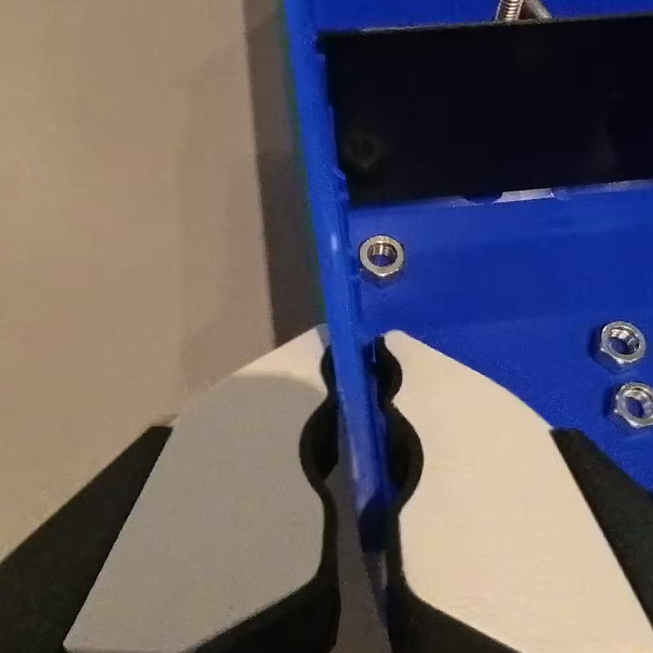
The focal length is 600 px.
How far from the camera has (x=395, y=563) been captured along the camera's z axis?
0.070m

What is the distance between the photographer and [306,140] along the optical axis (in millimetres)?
136

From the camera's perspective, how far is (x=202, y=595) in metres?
0.067

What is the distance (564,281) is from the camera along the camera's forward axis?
22.6cm

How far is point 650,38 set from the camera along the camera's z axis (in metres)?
0.180

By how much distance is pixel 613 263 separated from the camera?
9.00 inches

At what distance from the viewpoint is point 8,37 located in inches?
11.29

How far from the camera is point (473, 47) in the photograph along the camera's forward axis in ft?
0.585

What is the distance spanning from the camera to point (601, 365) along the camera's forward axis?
21.1 cm
